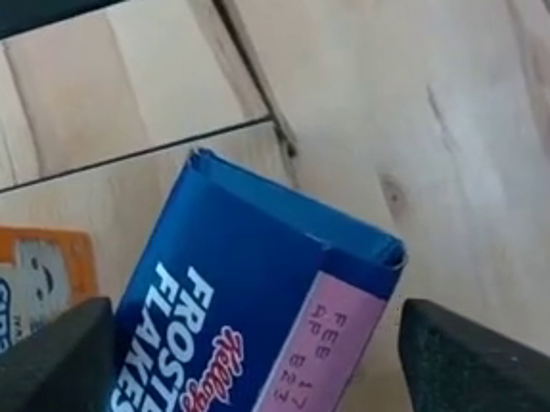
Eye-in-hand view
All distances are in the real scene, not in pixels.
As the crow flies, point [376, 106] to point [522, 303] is 10 cm.
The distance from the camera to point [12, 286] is 17 cm.
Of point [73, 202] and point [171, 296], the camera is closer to point [171, 296].
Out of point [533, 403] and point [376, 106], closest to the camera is point [533, 403].
